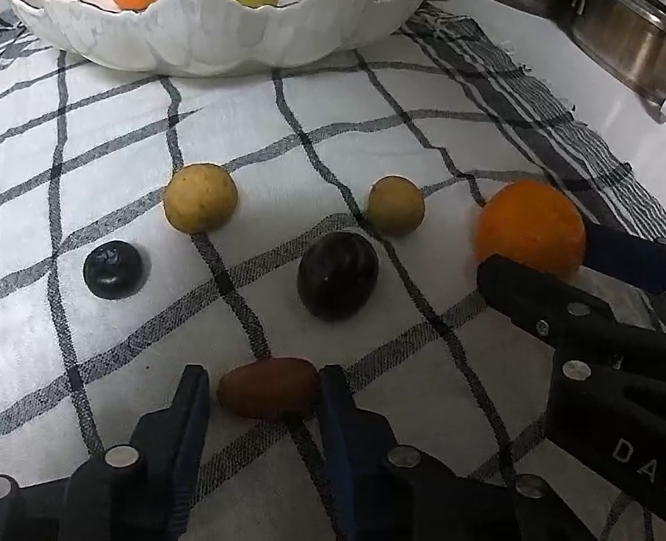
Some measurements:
Input: Estimate the distance from the camera to point (428, 44). [centimetres] Digits only.
Output: 27.2
Input: From point (325, 379), how far is point (51, 81)? [centimetres] Digits only.
Output: 23.8
Input: I need to know: is point (428, 348) over 7.5 cm from the camera?
Output: Yes
Input: Which is further into the scene, point (246, 105) or point (199, 351)?
Output: point (246, 105)
